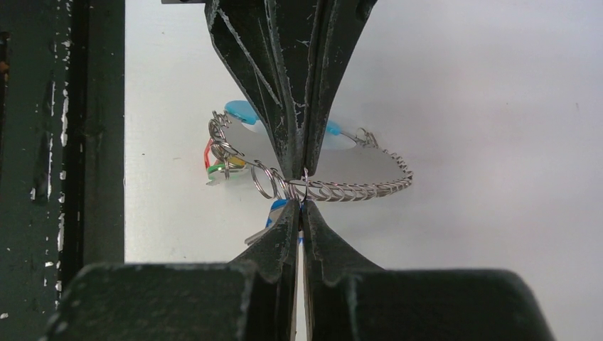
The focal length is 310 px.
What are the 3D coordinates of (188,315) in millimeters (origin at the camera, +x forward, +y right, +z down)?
(30, -12, 14)

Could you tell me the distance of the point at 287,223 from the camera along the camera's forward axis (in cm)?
10.9

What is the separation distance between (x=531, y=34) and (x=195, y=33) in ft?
1.371

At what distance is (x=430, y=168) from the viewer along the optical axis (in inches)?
12.42

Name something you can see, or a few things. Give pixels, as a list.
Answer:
- tiny blue-headed key [277, 211]
- keyring [355, 190]

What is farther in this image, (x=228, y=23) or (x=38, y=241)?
(x=38, y=241)

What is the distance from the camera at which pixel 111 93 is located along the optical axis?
266mm

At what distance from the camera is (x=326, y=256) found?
81 mm

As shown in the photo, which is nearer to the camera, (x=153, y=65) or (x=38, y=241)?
(x=38, y=241)

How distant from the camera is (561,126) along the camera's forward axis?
0.375m

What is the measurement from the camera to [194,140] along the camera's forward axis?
0.862 ft

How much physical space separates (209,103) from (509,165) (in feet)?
1.077

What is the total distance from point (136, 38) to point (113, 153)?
0.105m

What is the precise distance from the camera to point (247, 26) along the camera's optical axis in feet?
0.405

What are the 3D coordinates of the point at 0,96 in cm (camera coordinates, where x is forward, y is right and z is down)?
(23.3, -23.3, -5.7)

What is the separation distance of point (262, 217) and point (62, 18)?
0.237 meters

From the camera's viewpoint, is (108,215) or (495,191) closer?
(108,215)

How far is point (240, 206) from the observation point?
10.26 inches
